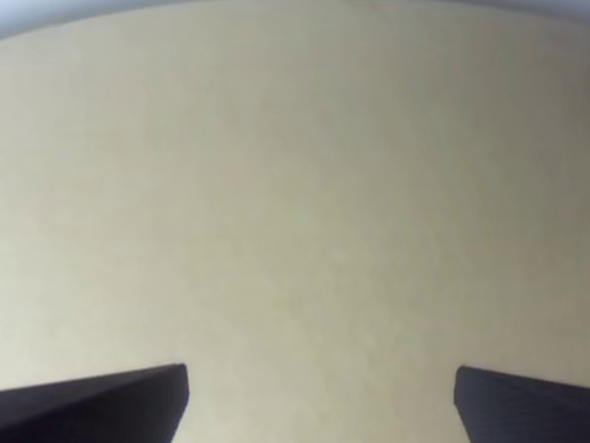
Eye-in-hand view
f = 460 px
Find the distance between point (536, 299) and the camera. Use meters. Answer: 0.374
Tell me if point (349, 52) is farther away than point (306, 383). (Y/N) Answer: Y
distance from camera to point (280, 145), in meters? Answer: 0.373
